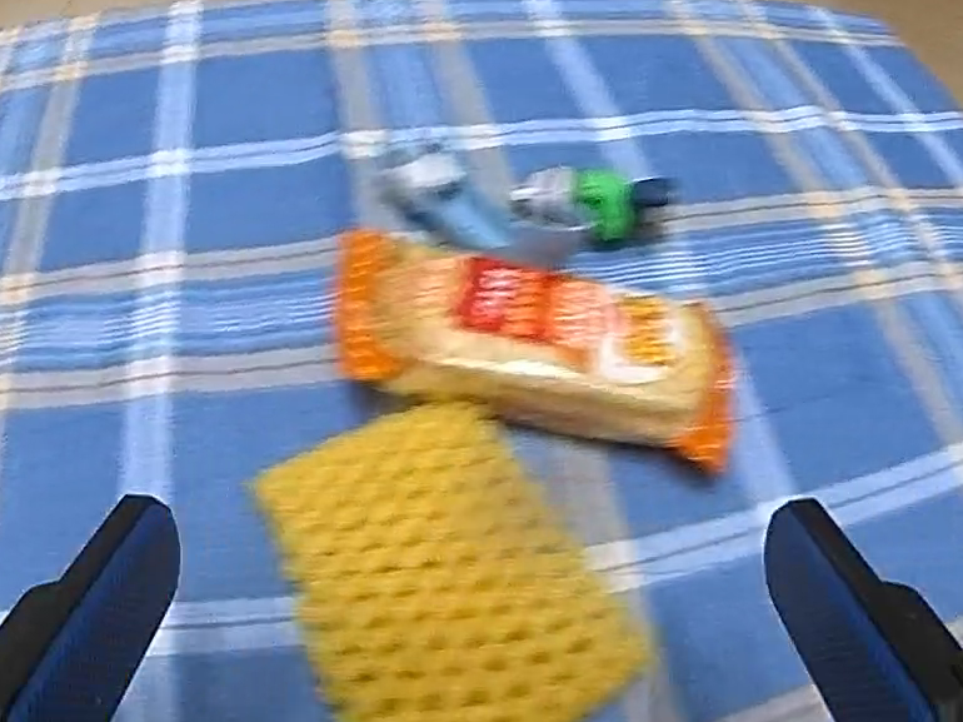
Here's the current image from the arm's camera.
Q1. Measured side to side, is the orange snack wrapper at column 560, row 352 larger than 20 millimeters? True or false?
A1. True

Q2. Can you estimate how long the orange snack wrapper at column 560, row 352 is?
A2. Approximately 100 millimeters

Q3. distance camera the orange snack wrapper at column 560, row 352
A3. Approximately 174 millimeters

